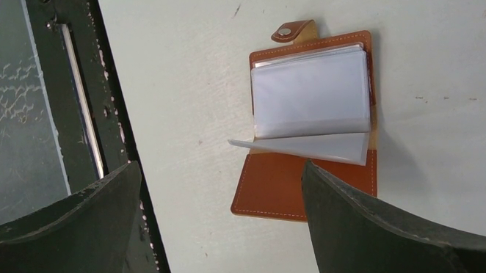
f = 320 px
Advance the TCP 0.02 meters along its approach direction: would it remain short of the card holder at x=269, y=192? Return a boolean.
True

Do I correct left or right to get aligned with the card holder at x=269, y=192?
Right.

